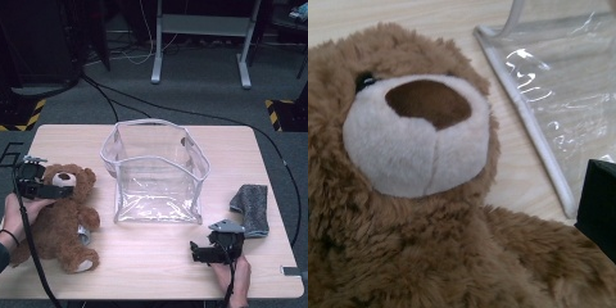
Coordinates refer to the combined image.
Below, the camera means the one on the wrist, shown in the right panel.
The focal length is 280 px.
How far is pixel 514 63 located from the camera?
0.289 meters

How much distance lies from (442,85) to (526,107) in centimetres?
17.6

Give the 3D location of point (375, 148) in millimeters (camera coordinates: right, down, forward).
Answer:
(-33, -2, 103)

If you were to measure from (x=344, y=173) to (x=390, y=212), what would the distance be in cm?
2.5

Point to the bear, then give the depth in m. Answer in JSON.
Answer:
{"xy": [415, 147], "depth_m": 0.103}

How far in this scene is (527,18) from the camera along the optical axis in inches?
12.51

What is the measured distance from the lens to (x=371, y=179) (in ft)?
0.359

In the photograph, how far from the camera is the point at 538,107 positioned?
278mm

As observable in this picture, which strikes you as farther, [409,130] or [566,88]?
[566,88]

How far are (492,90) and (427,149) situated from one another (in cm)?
17.9

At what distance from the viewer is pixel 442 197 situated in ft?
0.402

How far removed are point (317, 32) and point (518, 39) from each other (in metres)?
0.201

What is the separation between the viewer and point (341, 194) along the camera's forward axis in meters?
0.109

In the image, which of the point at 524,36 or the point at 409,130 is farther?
the point at 524,36

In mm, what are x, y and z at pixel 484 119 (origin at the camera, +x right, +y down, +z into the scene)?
(9, -14, 118)

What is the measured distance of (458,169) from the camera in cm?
11.5

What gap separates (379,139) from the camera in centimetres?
10.1

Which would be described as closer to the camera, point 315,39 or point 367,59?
point 367,59
